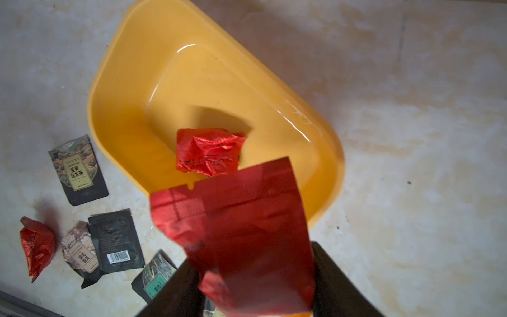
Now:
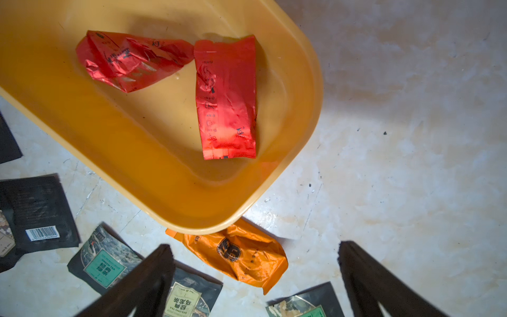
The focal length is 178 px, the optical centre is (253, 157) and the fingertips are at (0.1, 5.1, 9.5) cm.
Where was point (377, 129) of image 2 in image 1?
[401, 179]
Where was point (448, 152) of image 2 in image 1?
[478, 201]
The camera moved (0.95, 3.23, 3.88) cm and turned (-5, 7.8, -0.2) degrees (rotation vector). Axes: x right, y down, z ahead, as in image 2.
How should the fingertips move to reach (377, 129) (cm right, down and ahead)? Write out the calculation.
Match in image 1: (401, 179)
Lens distortion: small, but non-square pixels can throw off triangulation
Depth ≈ 18.5 cm
Right of the camera ≈ 12.9 cm
Down from the camera ≈ -2.7 cm
From the fingertips = (right, down, depth) - fingertips = (12.9, -2.7, 18.5) - (0.1, 5.1, 9.5) = (12.8, -7.8, 9.0) cm
Between the fingers? no
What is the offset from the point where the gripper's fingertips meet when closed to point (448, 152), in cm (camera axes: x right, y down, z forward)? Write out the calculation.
Match in image 1: (478, 201)
Lens distortion: small, but non-square pixels can throw off triangulation
Depth ≈ 18.7 cm
Right of the camera ≈ 20.6 cm
Down from the camera ≈ -0.4 cm
From the fingertips = (right, down, depth) - fingertips = (20.6, -0.4, 18.7) - (0.1, 5.1, 9.5) = (20.5, -5.5, 9.2) cm
Between the fingers? no
